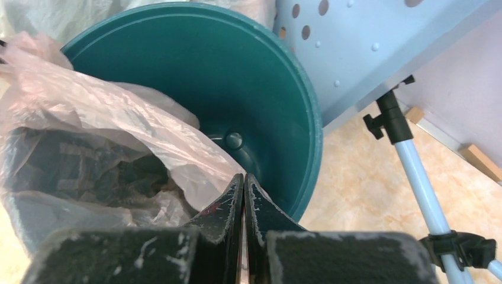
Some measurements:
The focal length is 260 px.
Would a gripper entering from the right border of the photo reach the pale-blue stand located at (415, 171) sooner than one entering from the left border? yes
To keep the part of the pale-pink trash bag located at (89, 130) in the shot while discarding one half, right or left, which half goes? right
